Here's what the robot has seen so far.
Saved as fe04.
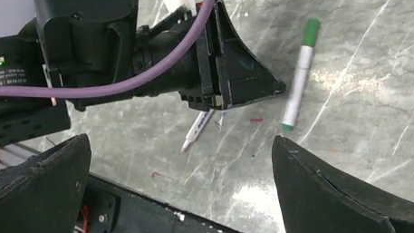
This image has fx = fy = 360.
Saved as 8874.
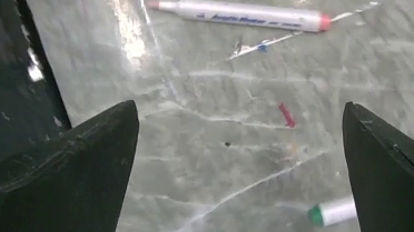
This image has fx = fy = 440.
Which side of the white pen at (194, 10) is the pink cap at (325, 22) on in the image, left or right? right
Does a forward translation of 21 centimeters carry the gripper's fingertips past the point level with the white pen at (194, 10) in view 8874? yes
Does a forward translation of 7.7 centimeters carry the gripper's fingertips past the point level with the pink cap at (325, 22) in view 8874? no
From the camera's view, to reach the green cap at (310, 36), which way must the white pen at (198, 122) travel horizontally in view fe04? right
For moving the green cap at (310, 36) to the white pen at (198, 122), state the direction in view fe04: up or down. down
